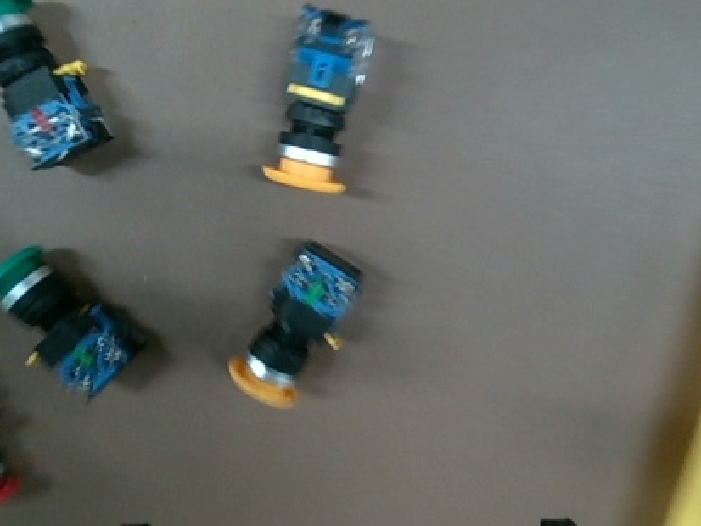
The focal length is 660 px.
camera range to the point at (448, 397): 35 cm.
measured distance the point at (228, 436) to the point at (314, 95): 19 cm.
depth to the point at (314, 95): 30 cm.
depth reading for the point at (228, 436): 37 cm.
distance between the point at (448, 397) and the point at (114, 162): 21 cm.
